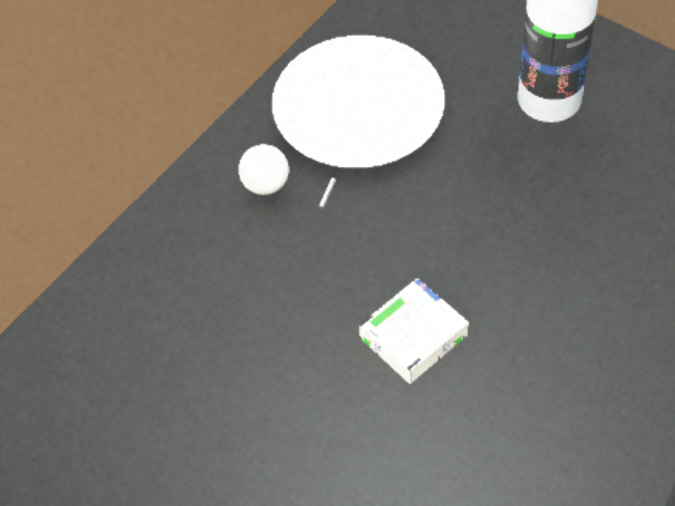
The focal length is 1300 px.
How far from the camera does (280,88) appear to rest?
157.2 centimetres

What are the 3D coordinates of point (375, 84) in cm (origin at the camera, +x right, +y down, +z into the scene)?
(4.6, -20.5, 158.3)

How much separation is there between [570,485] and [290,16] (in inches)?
71.92

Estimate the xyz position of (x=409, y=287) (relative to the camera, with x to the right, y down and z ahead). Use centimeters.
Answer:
(7.7, 3.6, 139.0)

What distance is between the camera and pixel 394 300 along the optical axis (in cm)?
138.1

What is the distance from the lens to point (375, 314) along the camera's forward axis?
1.37 m

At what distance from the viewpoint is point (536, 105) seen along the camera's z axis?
1.53 meters

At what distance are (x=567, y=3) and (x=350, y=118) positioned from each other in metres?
0.30

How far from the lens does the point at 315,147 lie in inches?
59.91

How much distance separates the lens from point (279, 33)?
288.7cm

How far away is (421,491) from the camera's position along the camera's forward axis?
1.29m

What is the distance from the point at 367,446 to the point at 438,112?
43.2 cm

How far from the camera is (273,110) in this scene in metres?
1.55

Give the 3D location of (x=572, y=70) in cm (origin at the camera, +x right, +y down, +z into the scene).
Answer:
(26.5, -20.6, 147.1)

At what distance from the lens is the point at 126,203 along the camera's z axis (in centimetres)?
264.7
